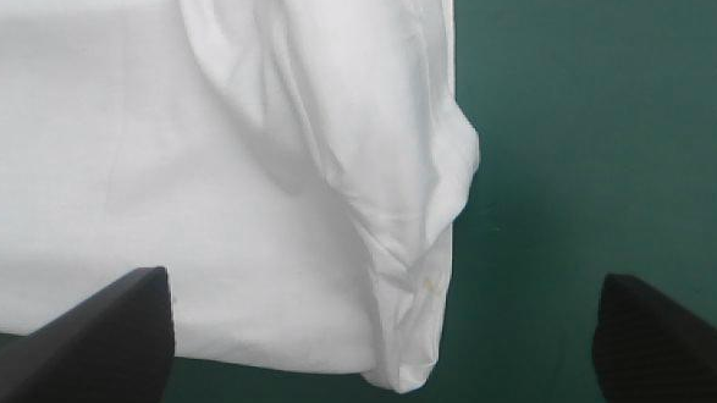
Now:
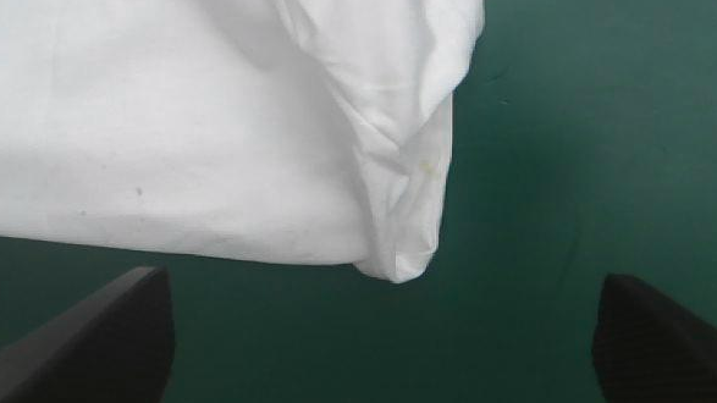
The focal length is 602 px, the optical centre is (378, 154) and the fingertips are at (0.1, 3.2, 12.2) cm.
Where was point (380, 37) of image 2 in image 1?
[394, 176]
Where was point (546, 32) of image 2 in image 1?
[533, 169]
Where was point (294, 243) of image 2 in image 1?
[309, 352]
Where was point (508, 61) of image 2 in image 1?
[501, 193]
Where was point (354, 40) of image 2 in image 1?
[373, 179]
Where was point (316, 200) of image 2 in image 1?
[330, 313]
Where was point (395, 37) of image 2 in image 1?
[406, 175]
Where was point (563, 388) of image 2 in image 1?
out of view
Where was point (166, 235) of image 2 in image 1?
[194, 341]
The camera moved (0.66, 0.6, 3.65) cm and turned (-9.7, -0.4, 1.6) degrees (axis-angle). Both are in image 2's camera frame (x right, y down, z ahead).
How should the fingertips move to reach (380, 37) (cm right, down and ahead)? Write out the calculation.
Match in image 1: (394, 176)
Lens distortion: small
Corrected for the turn = (394, 176) rotated by (9.7, 0.4, -1.6) degrees = (398, 73)
Shift in y = 73 − 37 = 36 px
Pixels from centre = 73 − 154 = -81 px
Depth = (focal length × move down − pixels from centre × move ahead) / shift = (602 × 0.6 − (-81) × 3.65) / 36 = (361.2 − (-295.65)) / 36 = 656.85 / 36 = 18.2 cm
Right of the camera = (x − centre x) × depth / focal length = (380 − 378) × 18.2 / 602 = 0.1 cm
Down from the camera = (y − centre y) × depth / focal length = (37 − 154) × 18.2 / 602 = -3.5 cm
From the fingertips = (right, down, depth) − fingertips = (0.1, -3.5, 18.2) − (0.1, 3.2, 12.2) = (0.0, -6.7, 6.0) cm
Between the fingers? no
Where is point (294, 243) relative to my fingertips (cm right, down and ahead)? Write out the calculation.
Match in image 1: (309, 352)
Lens distortion: small
Corrected for the turn = (309, 352) rotated by (9.7, 0.4, -1.6) degrees = (320, 246)
Shift in x = 320 − 294 = 26 px
Pixels from centre = 320 − 378 = -58 px
Depth = (focal length × move right − pixels from centre × move ahead) / shift = (602 × 0.66 − (-58) × 3.65) / 26 = (397.32 − (-211.7)) / 26 = 609.02 / 26 = 23.4 cm
Right of the camera = (x − centre x) × depth / focal length = (294 − 378) × 23.4 / 602 = -3.3 cm
Down from the camera = (y − centre y) × depth / focal length = (243 − 154) × 23.4 / 602 = 3.5 cm
From the fingertips = (right, down, depth) − fingertips = (-3.3, 3.5, 23.4) − (0.1, 3.2, 12.2) = (-3.4, 0.3, 11.2) cm
Between the fingers? no
